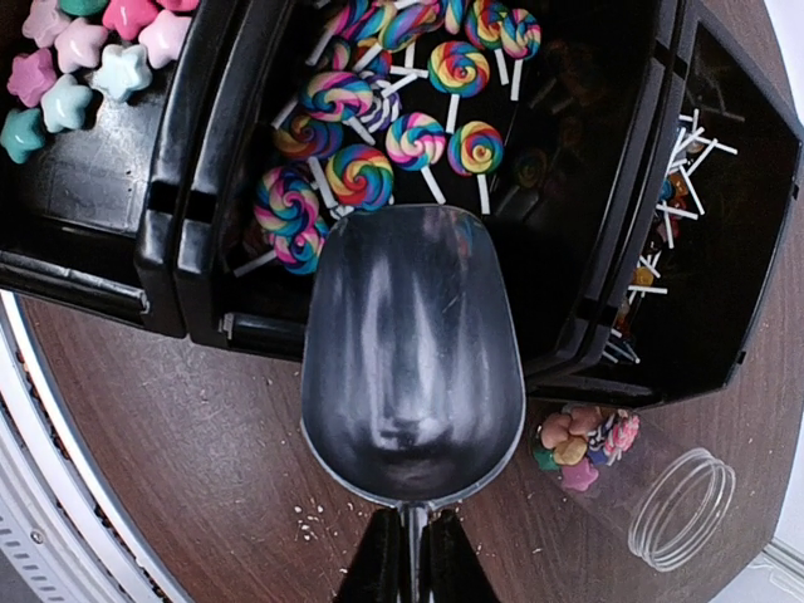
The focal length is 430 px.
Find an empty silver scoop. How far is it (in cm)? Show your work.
Location: (411, 364)
Edges: (303, 399), (524, 399)
Size in the image = 524 − 303 = 221 px
Actual size ≈ 5.7 cm
Depth = focal length × actual size / size in the image = 430 × 5.7 / 221 = 11.1 cm
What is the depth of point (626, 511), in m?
0.167
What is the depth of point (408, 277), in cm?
11.8
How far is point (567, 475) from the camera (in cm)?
22.5
